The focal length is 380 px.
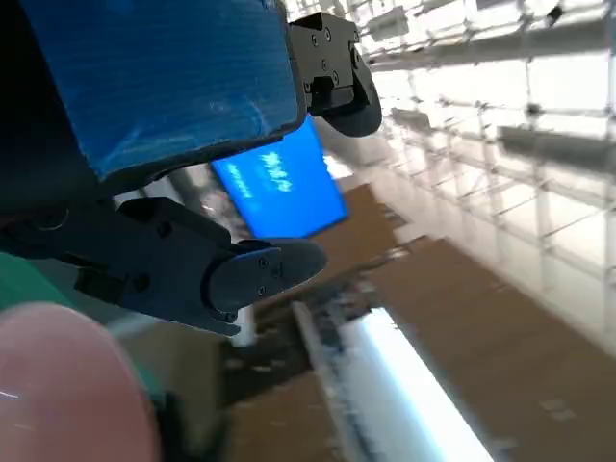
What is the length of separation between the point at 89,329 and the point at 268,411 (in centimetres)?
239.0

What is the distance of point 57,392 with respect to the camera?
0.330m

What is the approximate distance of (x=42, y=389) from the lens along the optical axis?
0.320m

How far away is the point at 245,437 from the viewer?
92.72 inches

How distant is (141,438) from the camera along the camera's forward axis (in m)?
0.352

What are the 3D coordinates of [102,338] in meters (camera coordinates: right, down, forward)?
(-0.191, 0.098, 0.350)

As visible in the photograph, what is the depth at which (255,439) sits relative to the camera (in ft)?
7.630

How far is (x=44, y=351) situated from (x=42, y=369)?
18 millimetres

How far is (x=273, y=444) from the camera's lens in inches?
89.26

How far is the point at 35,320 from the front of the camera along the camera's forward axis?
0.283 metres

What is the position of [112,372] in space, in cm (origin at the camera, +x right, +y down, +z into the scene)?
(-18.6, 13.3, 35.8)

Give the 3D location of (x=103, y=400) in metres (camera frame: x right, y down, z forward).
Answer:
(-0.192, 0.158, 0.353)

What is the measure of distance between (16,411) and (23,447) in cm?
3.2

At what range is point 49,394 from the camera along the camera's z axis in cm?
32.6

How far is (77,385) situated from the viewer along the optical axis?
0.342 m
